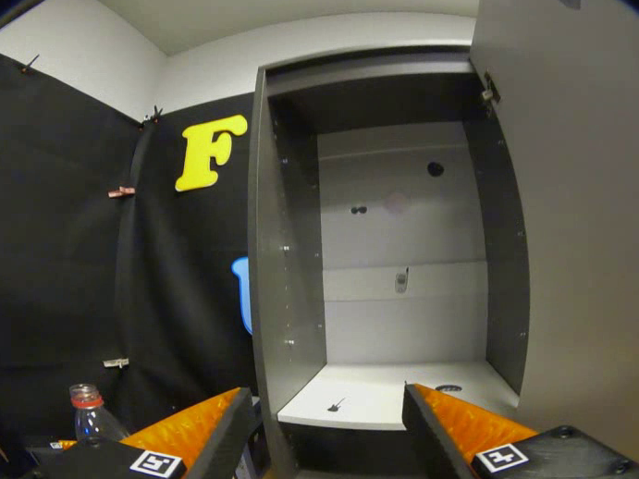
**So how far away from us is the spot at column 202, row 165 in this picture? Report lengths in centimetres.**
~94 centimetres

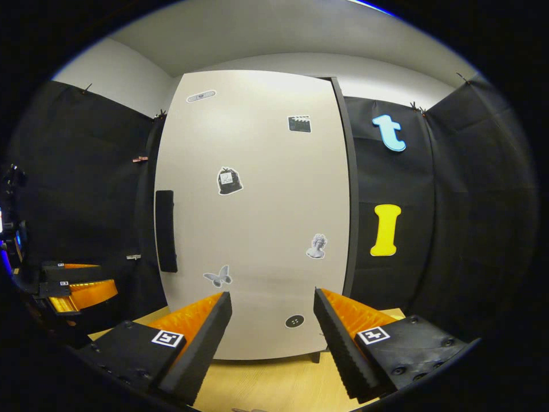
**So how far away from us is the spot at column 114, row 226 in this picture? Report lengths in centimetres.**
~76 centimetres

